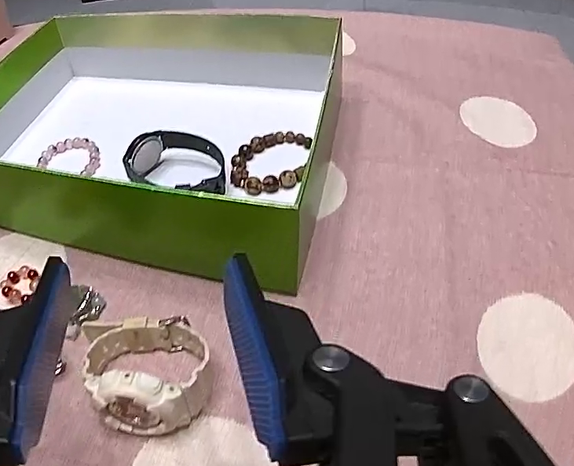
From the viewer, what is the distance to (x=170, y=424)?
21.5 centimetres

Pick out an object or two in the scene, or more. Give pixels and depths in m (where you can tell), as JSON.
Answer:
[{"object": "brown bead bracelet", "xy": [270, 159]}, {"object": "green box", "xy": [126, 222], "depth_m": 0.263}, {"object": "cream watch", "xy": [146, 371]}, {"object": "black watch", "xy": [173, 161], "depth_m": 0.356}]

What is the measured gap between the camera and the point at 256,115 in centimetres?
39.2

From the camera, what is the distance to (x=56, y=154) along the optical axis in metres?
0.365

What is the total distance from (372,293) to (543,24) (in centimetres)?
158.6

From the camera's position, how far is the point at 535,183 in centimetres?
33.4

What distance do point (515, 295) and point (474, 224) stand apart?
5.9 centimetres

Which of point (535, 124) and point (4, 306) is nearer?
point (4, 306)

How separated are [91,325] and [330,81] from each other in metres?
0.206

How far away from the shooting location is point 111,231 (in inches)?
10.81

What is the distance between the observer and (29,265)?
0.294 m

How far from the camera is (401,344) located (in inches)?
10.27

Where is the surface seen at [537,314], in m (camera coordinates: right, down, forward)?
(0.156, 0.055, 0.266)

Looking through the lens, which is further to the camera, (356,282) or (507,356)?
(356,282)

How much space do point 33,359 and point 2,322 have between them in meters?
0.014

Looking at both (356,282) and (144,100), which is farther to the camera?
(144,100)

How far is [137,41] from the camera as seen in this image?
399 millimetres

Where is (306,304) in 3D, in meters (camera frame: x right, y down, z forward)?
(0.012, 0.041, 0.280)
